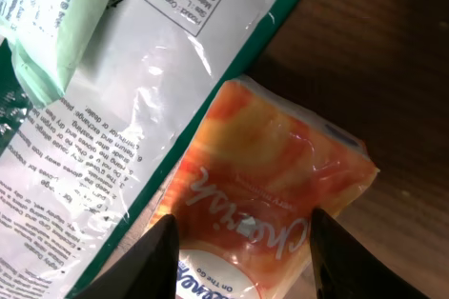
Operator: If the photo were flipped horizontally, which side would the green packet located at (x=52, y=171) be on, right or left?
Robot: right
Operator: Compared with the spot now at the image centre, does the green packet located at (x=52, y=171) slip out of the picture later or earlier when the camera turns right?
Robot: earlier
